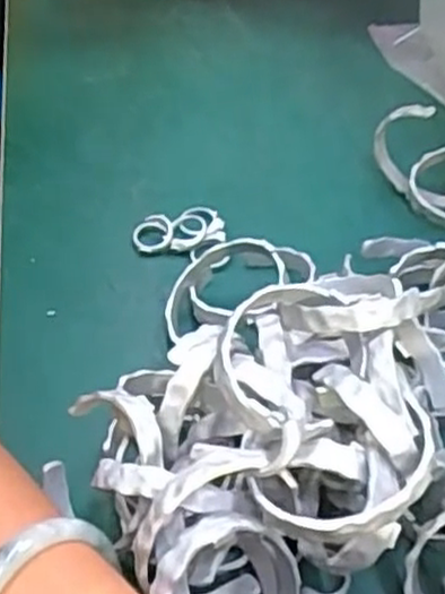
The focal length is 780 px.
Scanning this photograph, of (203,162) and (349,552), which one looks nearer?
(349,552)

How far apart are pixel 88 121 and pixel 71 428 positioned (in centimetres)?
21.7

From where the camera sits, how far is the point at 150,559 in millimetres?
262

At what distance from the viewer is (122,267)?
408 millimetres

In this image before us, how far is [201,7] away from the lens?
59.6cm

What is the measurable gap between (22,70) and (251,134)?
0.177 metres

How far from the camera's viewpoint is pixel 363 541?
262mm

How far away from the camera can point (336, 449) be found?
0.274m

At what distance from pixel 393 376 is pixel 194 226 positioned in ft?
0.569

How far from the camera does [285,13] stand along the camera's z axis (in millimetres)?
606

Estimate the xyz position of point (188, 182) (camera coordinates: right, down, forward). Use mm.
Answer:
(-20, -67, 453)

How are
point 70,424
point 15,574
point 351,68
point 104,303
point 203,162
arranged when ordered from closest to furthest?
1. point 15,574
2. point 70,424
3. point 104,303
4. point 203,162
5. point 351,68

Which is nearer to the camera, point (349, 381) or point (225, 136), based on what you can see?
point (349, 381)

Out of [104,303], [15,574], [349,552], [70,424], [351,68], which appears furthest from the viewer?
[351,68]

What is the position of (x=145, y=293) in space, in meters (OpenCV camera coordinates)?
(-0.040, -0.002, 0.395)

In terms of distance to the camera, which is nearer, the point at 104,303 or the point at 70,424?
the point at 70,424

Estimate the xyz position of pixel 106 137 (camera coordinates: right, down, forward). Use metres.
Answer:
(-0.072, -0.099, 0.473)

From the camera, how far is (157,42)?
551mm

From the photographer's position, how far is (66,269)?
405 millimetres

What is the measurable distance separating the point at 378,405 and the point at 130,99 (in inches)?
12.03

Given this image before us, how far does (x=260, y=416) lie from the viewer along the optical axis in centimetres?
26.5

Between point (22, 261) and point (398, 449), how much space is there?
22.1 cm

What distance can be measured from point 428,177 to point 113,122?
0.636 ft
